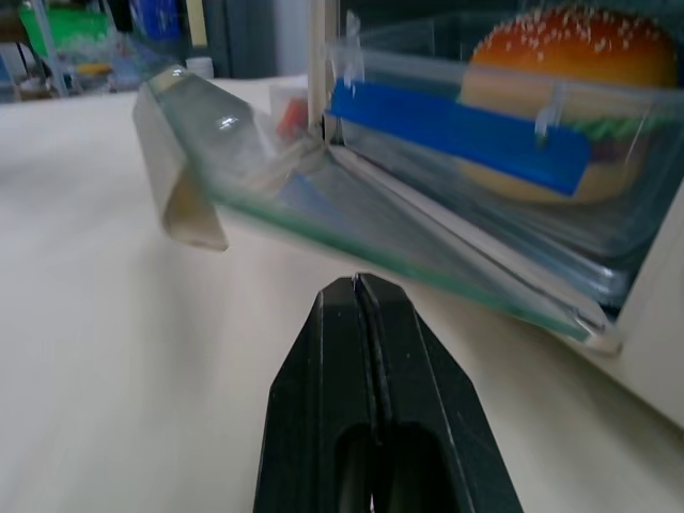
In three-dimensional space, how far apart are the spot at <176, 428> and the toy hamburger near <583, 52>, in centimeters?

22.0 cm

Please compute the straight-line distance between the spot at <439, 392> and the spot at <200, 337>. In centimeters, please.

15.8 cm

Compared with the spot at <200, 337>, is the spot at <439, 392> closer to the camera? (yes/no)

Yes

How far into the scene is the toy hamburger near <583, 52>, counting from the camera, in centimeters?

17.2 cm

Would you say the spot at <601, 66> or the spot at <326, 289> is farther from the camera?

The spot at <601, 66>

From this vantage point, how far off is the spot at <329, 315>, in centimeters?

7.4 cm

